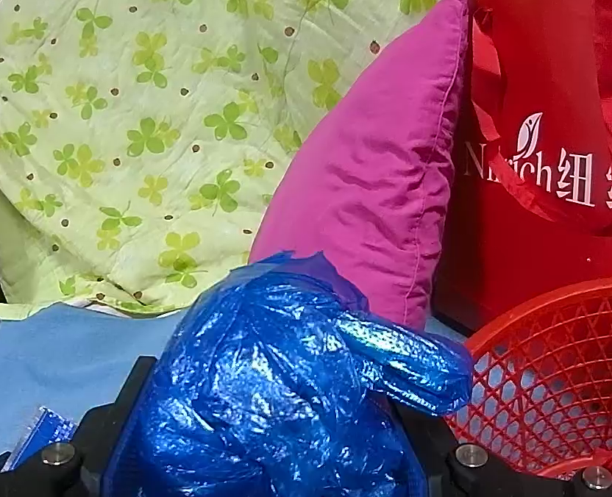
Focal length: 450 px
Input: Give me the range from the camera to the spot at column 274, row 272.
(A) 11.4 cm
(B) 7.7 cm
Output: A
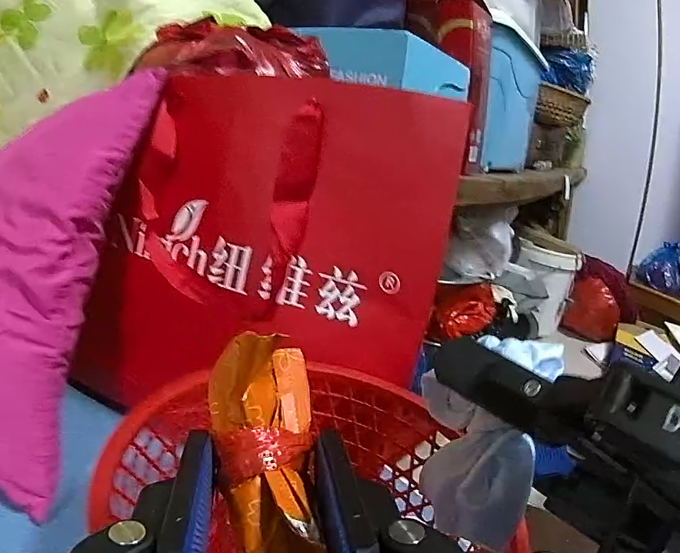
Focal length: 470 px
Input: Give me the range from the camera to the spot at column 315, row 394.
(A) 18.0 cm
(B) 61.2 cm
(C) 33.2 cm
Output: C
